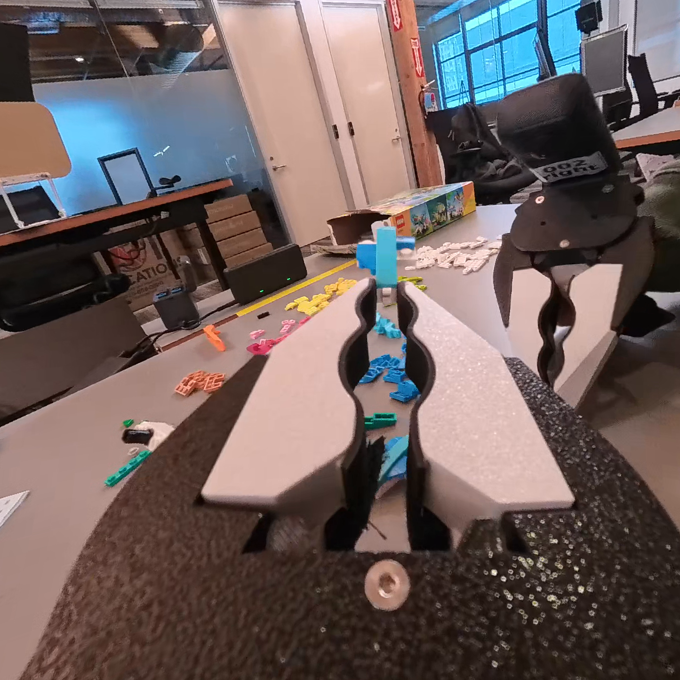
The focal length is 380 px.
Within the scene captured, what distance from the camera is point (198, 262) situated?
407.9 centimetres

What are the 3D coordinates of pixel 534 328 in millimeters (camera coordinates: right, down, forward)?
(119, -8, 217)

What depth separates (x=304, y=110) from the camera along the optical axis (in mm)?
4225

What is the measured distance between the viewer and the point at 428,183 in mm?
3674

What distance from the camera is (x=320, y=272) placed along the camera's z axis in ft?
2.152

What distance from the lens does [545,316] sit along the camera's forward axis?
0.223 meters

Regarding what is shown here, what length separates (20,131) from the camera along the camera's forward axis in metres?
1.345

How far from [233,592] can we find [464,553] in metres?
0.032

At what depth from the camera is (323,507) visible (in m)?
0.073

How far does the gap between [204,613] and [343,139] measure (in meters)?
5.058

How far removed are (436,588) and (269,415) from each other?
45 mm

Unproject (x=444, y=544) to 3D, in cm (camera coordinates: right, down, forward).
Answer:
(4.9, 9.4, 17.5)

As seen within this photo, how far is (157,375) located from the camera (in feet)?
1.487

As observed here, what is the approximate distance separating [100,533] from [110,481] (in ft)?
0.880

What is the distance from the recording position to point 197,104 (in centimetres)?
366.6

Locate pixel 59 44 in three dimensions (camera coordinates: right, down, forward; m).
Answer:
(-2.125, -2.290, 3.086)

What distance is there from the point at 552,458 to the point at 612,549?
0.054ft
